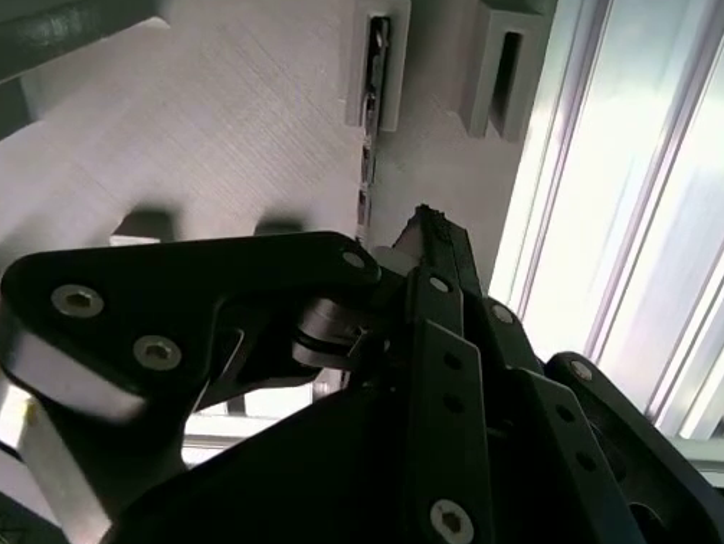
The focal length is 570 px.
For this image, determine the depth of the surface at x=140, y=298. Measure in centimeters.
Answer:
Roughly 8.5 centimeters
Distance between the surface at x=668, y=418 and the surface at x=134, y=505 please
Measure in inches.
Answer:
Roughly 10.7 inches
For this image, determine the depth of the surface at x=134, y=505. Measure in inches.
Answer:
Roughly 2.5 inches
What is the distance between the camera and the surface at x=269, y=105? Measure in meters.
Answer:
Roughly 0.186 meters
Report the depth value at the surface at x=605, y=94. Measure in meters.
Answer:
Roughly 0.186 meters
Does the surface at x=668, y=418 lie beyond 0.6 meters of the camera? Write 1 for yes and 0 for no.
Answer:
0
